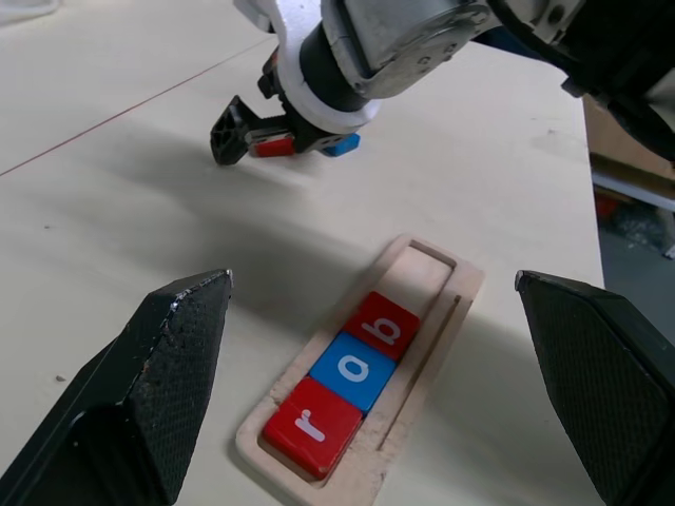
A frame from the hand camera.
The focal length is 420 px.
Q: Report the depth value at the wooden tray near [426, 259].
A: The depth is 28.2 centimeters.
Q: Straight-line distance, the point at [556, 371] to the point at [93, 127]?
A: Close to 37.0 centimeters.
